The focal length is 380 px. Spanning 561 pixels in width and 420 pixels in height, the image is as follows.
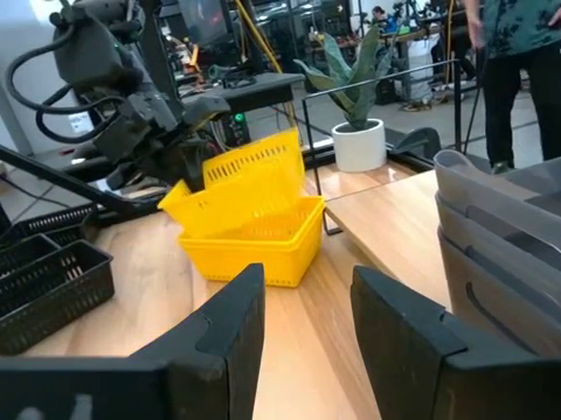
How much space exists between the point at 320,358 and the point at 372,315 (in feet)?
0.787

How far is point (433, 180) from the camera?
0.479m

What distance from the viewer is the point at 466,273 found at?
0.195 metres

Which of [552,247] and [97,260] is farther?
[97,260]

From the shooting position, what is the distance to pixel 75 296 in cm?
43.8

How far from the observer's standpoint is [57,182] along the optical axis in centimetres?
66.6

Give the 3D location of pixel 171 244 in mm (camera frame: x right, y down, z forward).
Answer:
(-168, 53, 580)

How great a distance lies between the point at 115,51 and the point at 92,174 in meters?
0.695

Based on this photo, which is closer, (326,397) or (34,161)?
(326,397)

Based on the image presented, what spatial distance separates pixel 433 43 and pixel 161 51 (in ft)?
12.326

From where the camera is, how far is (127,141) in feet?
1.321

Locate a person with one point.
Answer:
(519, 58)

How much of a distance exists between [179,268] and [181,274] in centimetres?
1.9

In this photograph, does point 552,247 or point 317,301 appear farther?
point 317,301

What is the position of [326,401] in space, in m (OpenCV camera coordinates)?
(0.033, 0.138, 0.270)

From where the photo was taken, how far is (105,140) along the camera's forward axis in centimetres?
39.7

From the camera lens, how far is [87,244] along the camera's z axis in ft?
1.641

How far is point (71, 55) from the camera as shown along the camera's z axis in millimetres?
374
